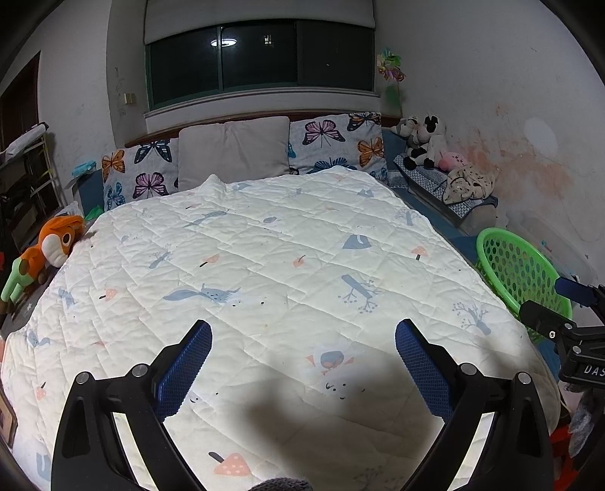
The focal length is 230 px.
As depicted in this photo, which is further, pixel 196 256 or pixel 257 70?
pixel 257 70

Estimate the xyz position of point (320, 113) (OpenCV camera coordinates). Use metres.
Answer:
(0.110, -0.862, 1.205)

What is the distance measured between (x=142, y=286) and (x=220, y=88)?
6.477 ft

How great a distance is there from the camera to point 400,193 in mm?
1267

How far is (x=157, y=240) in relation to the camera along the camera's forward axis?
1.186ft

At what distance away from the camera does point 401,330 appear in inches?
3.98

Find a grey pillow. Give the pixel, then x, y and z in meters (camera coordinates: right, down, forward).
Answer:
(234, 151), at (-0.326, -0.512, 1.018)

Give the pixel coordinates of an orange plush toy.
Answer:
[56,242]

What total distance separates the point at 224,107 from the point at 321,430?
2035 millimetres

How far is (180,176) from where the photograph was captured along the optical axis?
40.66 inches

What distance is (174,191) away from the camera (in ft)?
3.45

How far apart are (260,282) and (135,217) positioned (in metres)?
0.40

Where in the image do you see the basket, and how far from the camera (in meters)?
(495, 242), 0.366 meters

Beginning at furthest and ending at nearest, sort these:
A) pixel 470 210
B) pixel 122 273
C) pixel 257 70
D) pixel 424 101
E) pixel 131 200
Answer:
pixel 257 70, pixel 424 101, pixel 131 200, pixel 470 210, pixel 122 273

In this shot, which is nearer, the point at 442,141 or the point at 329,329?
the point at 329,329

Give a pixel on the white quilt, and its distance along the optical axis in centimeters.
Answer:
(264, 264), 30.5 centimeters

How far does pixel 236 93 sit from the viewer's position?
1.49m

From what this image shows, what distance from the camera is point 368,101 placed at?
168.5 centimetres

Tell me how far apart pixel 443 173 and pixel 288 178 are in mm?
954

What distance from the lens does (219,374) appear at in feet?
0.61

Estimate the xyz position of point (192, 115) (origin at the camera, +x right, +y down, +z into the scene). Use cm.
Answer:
(-89.8, -116.6, 149.6)
